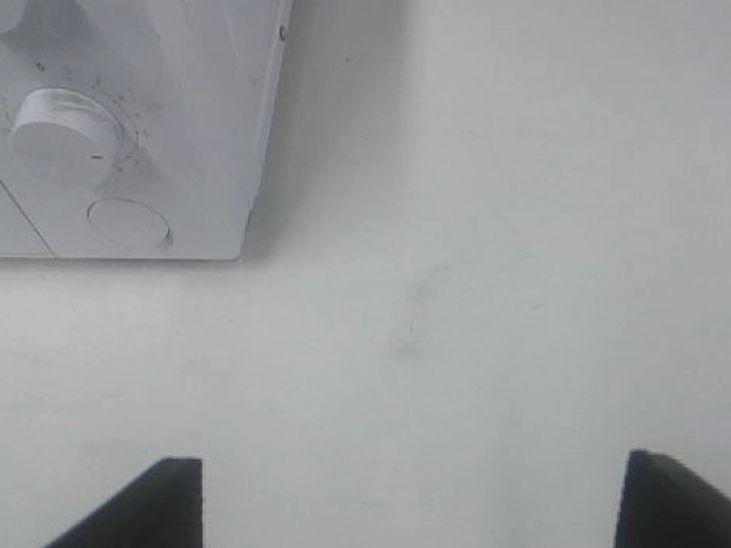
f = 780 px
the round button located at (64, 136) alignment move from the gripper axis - 0.124 m to the left, 0.029 m up.
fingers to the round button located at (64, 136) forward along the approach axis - 0.195 m.
